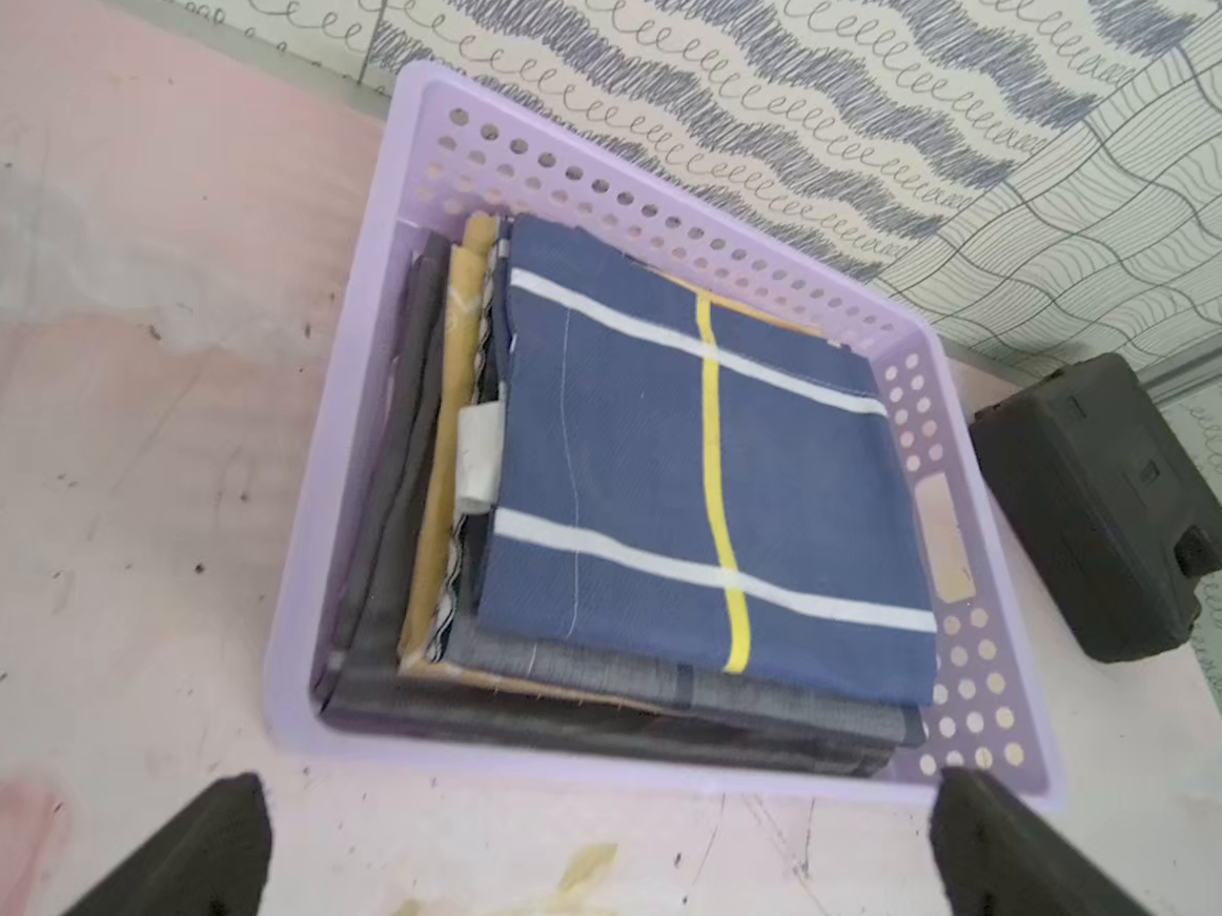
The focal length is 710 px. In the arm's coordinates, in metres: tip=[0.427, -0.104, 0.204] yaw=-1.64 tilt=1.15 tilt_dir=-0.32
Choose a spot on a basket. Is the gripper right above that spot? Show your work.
Basket: at (304, 566)
Where the gripper would land: (324, 894)
Offset right in the image ≈ -0.036 m
Offset up in the image ≈ 0.065 m
Image right, in the arm's axes = (cos(yaw), sin(yaw)) = (cos(-1.64), sin(-1.64)) = (-0.069, -0.998)
Image up, in the arm's axes = (-sin(yaw), cos(yaw)) = (0.998, -0.069)
Move = offset right × image right + offset up × image up = -0.036 × (-0.069, -0.998) + 0.065 × (0.998, -0.069) = (0.067, 0.031) m
New position = tip + move = (0.427, -0.104) + (0.067, 0.031) = (0.494, -0.073) m
Distance to move = √(0.067² + 0.031²) = 0.074 m
Lined up (within 0.02 m)? 0.074 ≥ 0.02, so no
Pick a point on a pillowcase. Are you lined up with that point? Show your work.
Pillowcase: at (697, 475)
Where the gripper would land: (324, 894)
Offset right in the image ≈ 0.113 m
Offset up in the image ≈ 0.143 m
Image right, in the arm's axes = (cos(yaw), sin(yaw)) = (cos(-1.64), sin(-1.64)) = (-0.069, -0.998)
Image up, in the arm's axes = (-sin(yaw), cos(yaw)) = (0.998, -0.069)
Move = offset right × image right + offset up × image up = 0.113 × (-0.069, -0.998) + 0.143 × (0.998, -0.069) = (0.135, -0.123) m
New position = tip + move = (0.427, -0.104) + (0.135, -0.123) = (0.562, -0.227) m
Distance to move = √(0.135² + (-0.123)²) = 0.183 m
Lined up (within 0.02 m)? 0.183 ≥ 0.02, so no
